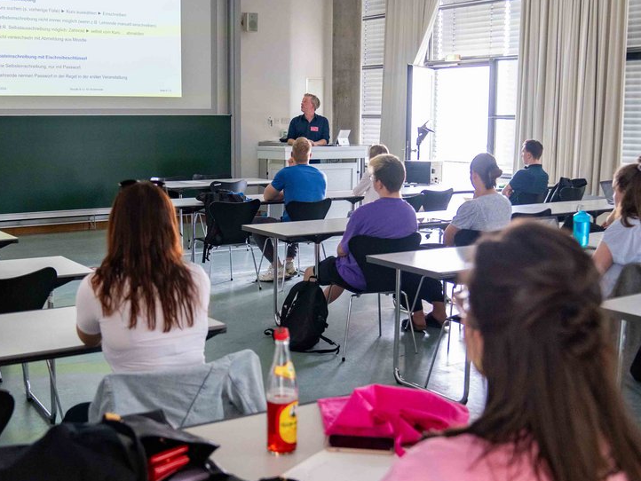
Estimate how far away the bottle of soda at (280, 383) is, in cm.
194.5
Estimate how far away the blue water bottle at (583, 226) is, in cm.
487.5
